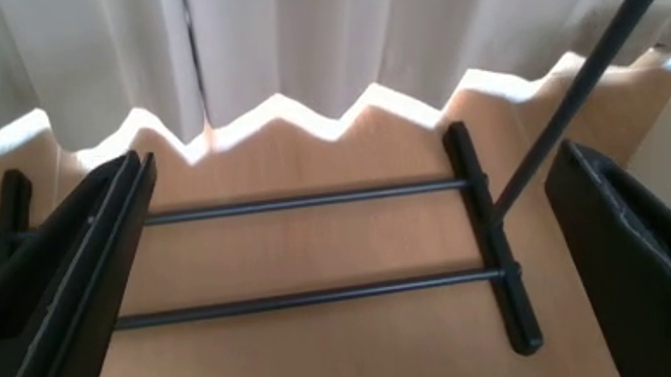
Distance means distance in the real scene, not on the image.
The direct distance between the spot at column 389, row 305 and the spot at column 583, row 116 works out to 55.2 cm.
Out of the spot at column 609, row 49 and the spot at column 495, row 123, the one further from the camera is the spot at column 495, row 123.
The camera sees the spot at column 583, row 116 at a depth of 109.2 cm.
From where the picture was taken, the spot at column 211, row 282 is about 85.4 cm away.
